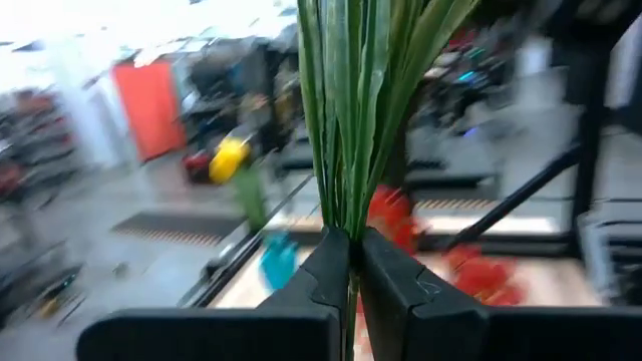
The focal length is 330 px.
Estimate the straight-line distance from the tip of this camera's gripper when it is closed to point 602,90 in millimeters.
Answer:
638

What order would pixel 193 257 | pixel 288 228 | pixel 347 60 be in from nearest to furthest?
1. pixel 347 60
2. pixel 288 228
3. pixel 193 257

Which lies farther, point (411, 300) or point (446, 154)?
point (446, 154)

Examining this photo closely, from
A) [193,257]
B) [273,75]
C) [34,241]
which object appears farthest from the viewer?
[34,241]

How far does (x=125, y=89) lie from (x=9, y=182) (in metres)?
2.49

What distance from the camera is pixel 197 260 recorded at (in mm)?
2539

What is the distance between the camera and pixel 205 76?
4.07 metres

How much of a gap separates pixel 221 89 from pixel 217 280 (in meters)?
3.85

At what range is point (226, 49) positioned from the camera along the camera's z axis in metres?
4.13

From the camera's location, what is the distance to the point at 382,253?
8.4 cm

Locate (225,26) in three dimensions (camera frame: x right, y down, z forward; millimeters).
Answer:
(-1366, -2174, 4474)

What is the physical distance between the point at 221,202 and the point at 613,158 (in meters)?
4.12

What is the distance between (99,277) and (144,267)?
330 mm

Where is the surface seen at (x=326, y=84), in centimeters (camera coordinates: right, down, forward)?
(0.1, -3.1, 10.1)

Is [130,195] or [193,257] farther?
[130,195]

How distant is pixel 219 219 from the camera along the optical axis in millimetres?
3248

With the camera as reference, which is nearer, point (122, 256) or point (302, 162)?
point (302, 162)

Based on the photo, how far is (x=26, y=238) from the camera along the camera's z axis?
291.1cm

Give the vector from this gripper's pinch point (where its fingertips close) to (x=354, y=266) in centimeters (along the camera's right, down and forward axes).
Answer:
(-0.1, 0.5, -1.6)

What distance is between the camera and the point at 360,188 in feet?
0.33

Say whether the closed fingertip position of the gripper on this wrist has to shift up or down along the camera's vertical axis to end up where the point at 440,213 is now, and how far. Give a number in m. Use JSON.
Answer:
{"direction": "down", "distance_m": 0.061}

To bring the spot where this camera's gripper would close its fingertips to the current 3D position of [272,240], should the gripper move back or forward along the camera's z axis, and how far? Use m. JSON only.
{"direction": "forward", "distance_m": 0.540}

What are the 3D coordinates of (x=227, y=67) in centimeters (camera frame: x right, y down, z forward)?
(-121.5, -145.7, 407.4)

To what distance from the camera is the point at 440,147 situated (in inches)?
47.45

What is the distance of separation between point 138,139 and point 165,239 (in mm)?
2779

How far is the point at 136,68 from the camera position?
4.76 m

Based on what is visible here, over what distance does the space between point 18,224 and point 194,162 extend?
1808 mm
